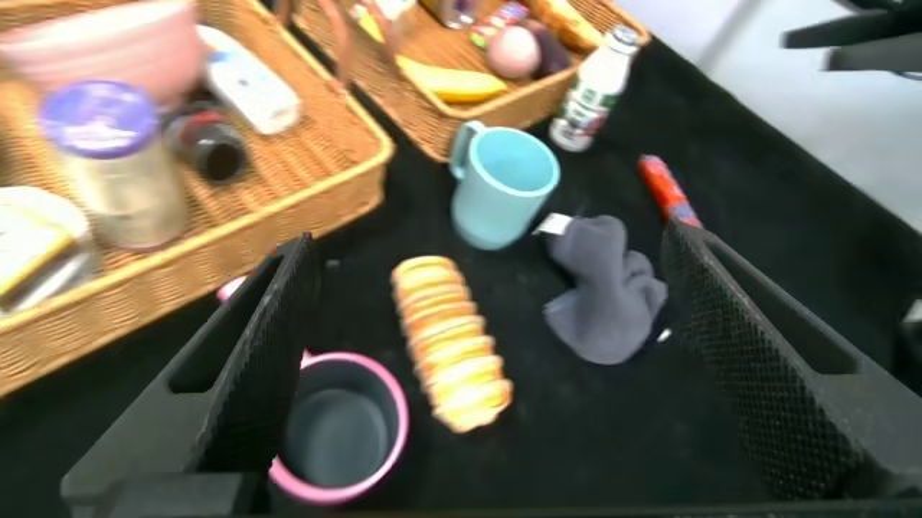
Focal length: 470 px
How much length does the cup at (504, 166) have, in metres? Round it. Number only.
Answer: 0.11
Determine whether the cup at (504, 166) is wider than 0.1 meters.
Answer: no
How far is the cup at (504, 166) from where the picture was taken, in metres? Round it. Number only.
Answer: 0.44
